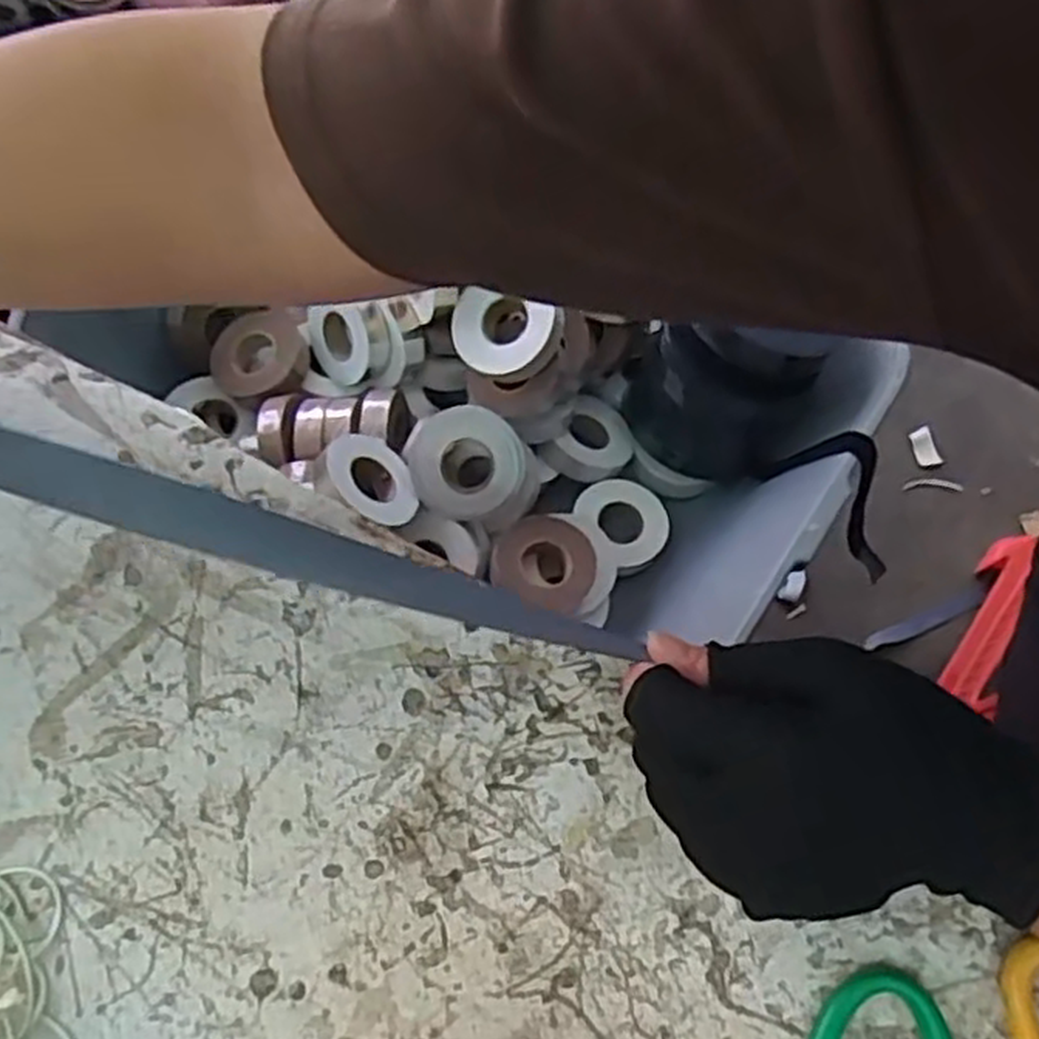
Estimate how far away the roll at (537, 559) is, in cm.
73.8
